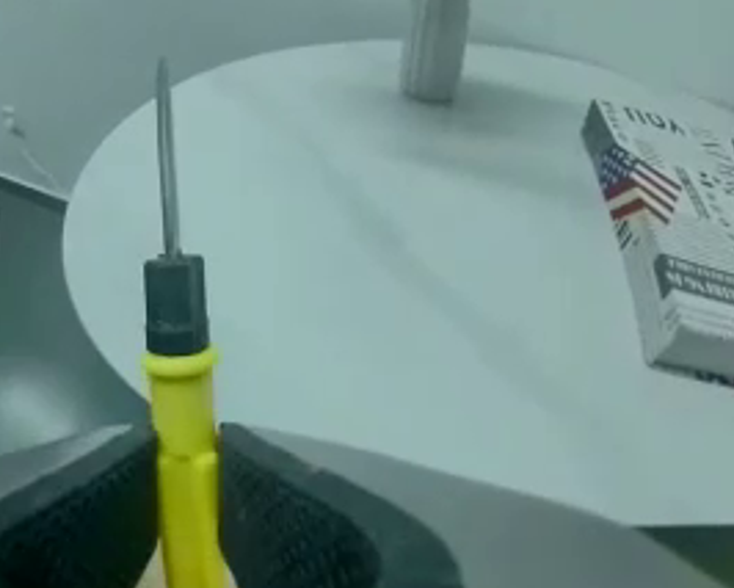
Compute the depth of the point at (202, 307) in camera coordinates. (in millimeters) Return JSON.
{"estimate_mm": 98}
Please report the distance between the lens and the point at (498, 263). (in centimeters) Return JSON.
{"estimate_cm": 27.8}
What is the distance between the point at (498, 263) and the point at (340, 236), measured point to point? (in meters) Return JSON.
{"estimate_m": 0.100}
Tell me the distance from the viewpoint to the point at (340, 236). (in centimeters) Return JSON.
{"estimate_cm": 27.5}
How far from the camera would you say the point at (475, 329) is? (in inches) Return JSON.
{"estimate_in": 9.6}
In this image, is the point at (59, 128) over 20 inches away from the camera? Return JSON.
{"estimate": true}
